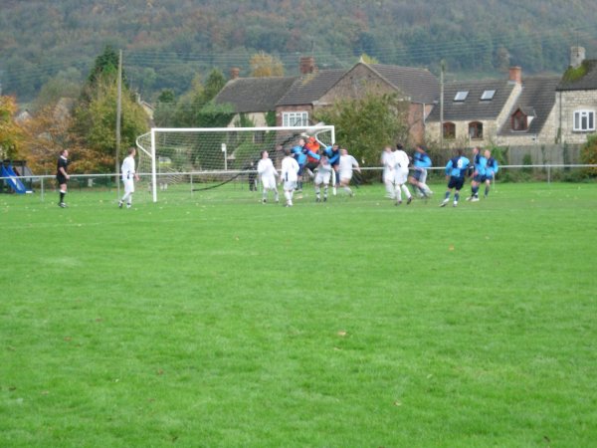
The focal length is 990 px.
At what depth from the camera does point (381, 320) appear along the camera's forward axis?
10.3m

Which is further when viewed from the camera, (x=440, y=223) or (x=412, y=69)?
(x=412, y=69)

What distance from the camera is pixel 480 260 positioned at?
1485cm

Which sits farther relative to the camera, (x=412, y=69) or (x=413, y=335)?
(x=412, y=69)

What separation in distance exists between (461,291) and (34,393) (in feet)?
19.4

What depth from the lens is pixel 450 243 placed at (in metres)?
17.2

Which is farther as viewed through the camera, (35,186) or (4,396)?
(35,186)

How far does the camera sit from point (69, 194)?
146 feet

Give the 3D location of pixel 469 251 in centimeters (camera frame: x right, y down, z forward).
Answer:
(277, 44, 1608)

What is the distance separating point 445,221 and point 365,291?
33.4ft

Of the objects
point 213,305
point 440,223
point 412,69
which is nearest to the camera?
point 213,305

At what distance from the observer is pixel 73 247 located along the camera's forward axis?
58.0ft

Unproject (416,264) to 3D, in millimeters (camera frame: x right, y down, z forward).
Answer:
(1734, 592, 14547)

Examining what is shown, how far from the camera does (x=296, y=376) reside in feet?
26.7

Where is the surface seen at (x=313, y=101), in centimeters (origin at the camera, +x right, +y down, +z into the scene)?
(113, -897, 7225)

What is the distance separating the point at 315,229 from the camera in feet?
67.6

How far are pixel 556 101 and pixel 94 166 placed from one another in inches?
1199

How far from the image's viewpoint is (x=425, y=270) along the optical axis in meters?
13.9

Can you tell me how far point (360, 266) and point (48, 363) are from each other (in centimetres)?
658

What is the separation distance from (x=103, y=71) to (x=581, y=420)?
6596 centimetres

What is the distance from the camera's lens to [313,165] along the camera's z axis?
34.4 metres

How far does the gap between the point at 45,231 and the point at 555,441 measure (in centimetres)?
1649

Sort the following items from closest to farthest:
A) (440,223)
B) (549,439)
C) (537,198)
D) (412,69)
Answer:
(549,439)
(440,223)
(537,198)
(412,69)
